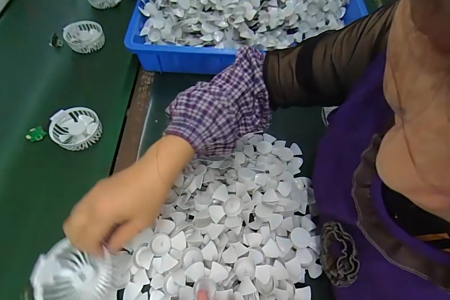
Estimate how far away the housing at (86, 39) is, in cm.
61.1
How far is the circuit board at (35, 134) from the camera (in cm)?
48.5
